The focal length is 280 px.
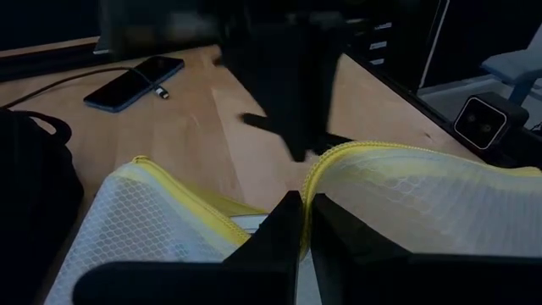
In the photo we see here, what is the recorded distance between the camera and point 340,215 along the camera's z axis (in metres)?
0.080

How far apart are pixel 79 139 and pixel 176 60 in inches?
8.77

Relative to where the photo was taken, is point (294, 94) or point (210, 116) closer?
point (294, 94)

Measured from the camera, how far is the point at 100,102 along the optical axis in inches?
15.81

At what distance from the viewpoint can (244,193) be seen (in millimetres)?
274

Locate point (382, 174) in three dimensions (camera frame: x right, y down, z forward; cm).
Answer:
(5.1, 0.9, 12.7)

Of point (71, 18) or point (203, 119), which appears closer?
point (203, 119)

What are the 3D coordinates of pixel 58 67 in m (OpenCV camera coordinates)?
(-0.399, -0.162, 0.503)

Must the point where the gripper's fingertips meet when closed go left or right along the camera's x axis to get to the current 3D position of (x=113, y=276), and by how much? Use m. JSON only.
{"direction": "left", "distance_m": 0.030}

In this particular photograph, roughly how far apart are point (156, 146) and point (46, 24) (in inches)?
21.29

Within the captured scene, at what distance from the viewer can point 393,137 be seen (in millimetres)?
321

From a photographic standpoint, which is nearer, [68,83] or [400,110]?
[400,110]

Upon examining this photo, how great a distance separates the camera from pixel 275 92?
162 mm

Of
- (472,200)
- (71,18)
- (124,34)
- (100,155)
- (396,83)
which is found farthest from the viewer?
(71,18)

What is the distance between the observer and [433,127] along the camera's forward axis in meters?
0.329

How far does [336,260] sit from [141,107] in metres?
0.405

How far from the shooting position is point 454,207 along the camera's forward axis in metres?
0.141

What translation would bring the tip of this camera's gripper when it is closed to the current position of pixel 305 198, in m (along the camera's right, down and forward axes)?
(0.001, -0.004, -0.013)

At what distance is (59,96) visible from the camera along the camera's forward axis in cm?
44.0

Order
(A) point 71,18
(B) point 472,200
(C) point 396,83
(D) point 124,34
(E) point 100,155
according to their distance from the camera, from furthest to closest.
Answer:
(A) point 71,18 → (C) point 396,83 → (E) point 100,155 → (B) point 472,200 → (D) point 124,34

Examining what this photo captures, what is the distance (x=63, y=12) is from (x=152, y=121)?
0.467 metres

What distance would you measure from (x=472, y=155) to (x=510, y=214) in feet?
0.534

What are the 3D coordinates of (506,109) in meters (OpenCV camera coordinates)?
(0.219, -0.042, 0.254)

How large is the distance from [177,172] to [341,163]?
227mm

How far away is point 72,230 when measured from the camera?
248 mm

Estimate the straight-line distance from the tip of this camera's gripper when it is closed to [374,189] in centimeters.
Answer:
4.2

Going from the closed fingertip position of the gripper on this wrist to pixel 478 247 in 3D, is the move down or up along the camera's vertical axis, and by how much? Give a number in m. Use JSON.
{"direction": "down", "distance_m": 0.033}
